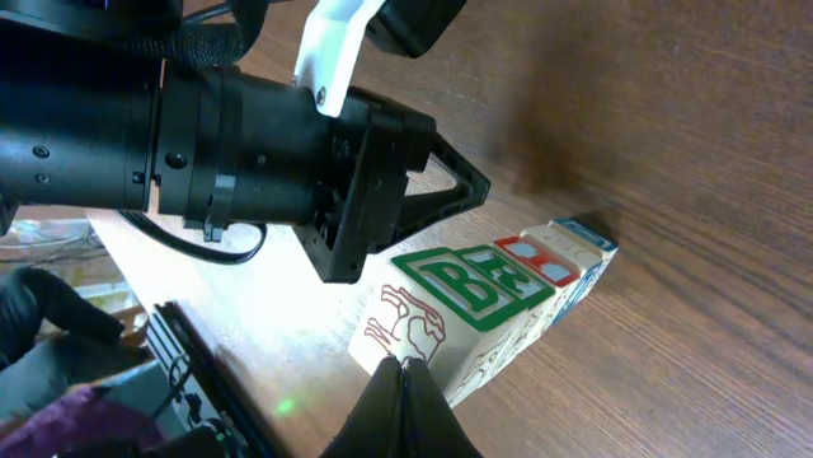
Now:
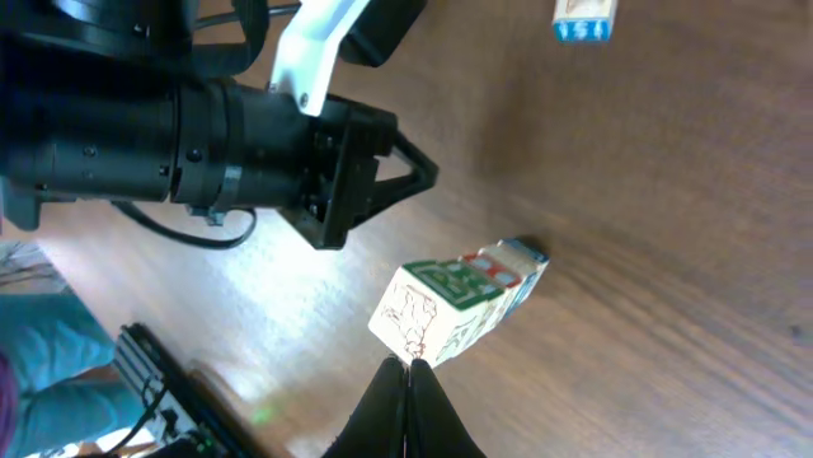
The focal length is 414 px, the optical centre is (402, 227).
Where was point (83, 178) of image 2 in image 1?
moved
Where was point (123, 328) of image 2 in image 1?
[156, 307]
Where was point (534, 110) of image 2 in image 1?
[603, 47]
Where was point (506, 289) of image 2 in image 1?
[556, 288]
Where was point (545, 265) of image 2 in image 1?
[613, 254]
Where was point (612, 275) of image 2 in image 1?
[711, 269]
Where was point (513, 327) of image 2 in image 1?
[567, 333]
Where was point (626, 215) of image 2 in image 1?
[736, 186]
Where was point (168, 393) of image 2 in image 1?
[192, 377]
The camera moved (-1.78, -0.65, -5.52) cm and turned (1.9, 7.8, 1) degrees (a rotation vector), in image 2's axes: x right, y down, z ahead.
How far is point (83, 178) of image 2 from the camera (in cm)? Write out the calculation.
In image 1: it moved, so can't triangulate
Depth ≈ 14.5 cm
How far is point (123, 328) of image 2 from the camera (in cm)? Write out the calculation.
In image 1: (156, 307)
Lens distortion: small
Without the rotation = (156, 307) rotated by (-1.9, -7.8, -1) degrees = (72, 335)
Disparity in x = 72 - 123 = -51 px
Pixels from centre = 72 - 402 = -330 px
Depth = (focal length * move right - pixels from centre * move ahead) / disparity = (414 * (-1.78) - (-330) * (-5.52)) / (-51) = (-736.92 - 1821.6) / (-51) = -2558.52 / (-51) = 50.2 cm
